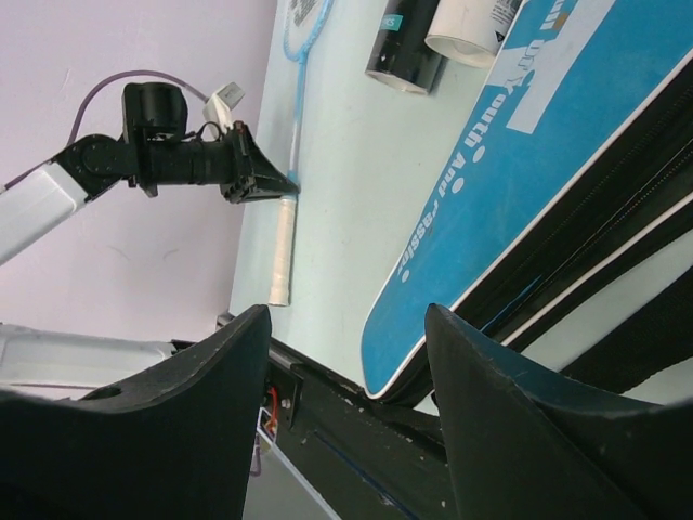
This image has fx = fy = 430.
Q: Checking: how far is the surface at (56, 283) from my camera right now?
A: I'd estimate 0.747 metres.
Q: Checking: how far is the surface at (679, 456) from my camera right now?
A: I'd estimate 0.037 metres.
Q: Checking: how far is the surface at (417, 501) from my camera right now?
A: I'd estimate 0.357 metres.
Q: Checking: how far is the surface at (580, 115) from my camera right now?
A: I'd estimate 0.212 metres.
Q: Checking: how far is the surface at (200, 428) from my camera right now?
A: I'd estimate 0.078 metres.
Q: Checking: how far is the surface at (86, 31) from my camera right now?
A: I'd estimate 0.742 metres.
